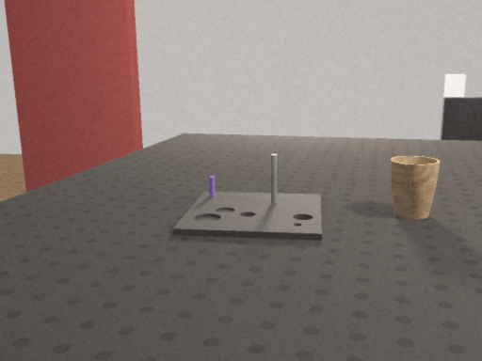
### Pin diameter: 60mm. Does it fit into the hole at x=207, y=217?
No

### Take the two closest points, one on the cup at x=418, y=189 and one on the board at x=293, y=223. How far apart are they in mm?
94mm

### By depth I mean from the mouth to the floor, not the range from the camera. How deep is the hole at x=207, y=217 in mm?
5mm

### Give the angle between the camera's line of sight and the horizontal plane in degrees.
13°

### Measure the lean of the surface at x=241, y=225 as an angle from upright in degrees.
90°

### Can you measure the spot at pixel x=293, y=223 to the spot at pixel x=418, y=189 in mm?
164mm

